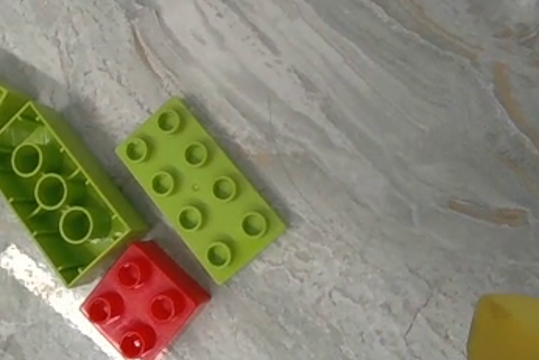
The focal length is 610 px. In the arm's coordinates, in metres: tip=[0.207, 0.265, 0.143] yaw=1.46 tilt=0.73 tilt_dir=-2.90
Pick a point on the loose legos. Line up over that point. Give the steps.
Loose legos: at (59, 192)
Spot straight below the gripper: (301, 281)
Error right in the picture ≈ -0.087 m
Error up in the picture ≈ 0.034 m
Picture right, in the arm's axes = (cos(yaw), sin(yaw)) = (cos(1.46), sin(1.46)) = (0.111, 0.994)
Picture up, in the arm's axes = (-sin(yaw), cos(yaw)) = (-0.994, 0.111)
Move = error right × picture right + error up × picture up = -0.087 × (0.111, 0.994) + 0.034 × (-0.994, 0.111) = (-0.043, -0.083) m
Goal = tip + move = (0.207, 0.265) + (-0.043, -0.083) = (0.164, 0.182) m
Length of the move = √((-0.043)² + (-0.083)²) = 0.093 m
Lined up before moving (within 0.02 m)? 0.093 ≥ 0.02, so no
